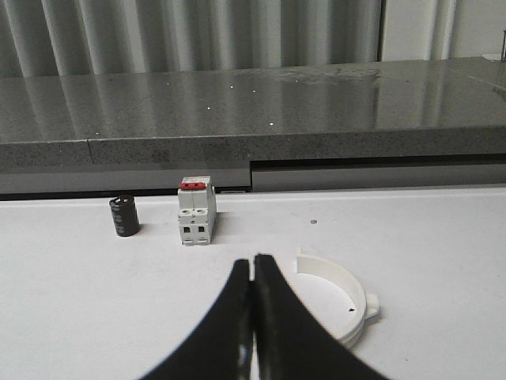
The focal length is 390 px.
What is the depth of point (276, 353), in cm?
6.9
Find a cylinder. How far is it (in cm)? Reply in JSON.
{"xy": [123, 209], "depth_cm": 48.6}
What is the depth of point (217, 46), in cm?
107.3
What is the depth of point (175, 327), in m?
0.36
